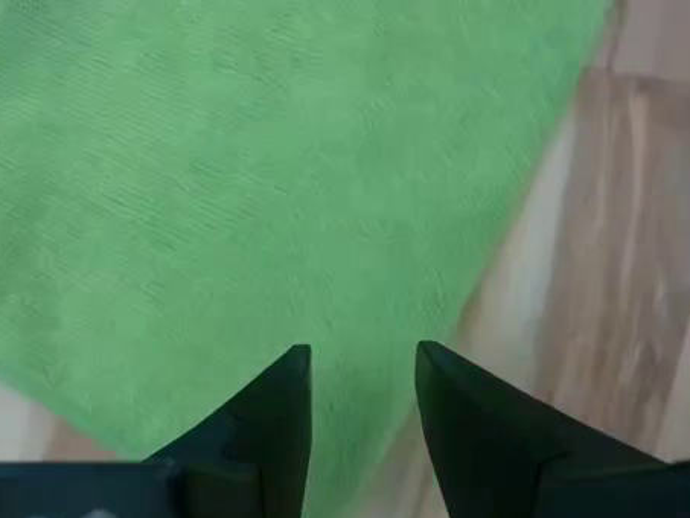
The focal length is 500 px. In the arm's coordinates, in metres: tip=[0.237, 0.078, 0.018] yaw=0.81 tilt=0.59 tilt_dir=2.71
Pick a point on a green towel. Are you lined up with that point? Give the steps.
Green towel: pixel (204, 183)
Where the gripper would land: (373, 368)
Gap right in the picture ≈ -0.052 m
Gap up in the picture ≈ 0.059 m
Picture right, in the arm's axes = (cos(yaw), sin(yaw)) = (cos(0.81), sin(0.81)) = (0.689, 0.724)
Picture up, in the arm's axes = (-sin(yaw), cos(yaw)) = (-0.724, 0.689)
Move = gap right * picture right + gap up * picture up = -0.052 * (0.689, 0.724) + 0.059 * (-0.724, 0.689) = (-0.079, 0.003) m
Goal = tip + move = (0.237, 0.078) + (-0.079, 0.003) = (0.158, 0.081) m
Distance to move = sqrt((-0.079)^2 + 0.003^2) = 0.079 m
Lined up (within 0.02 m)? 0.079 >= 0.02, so no
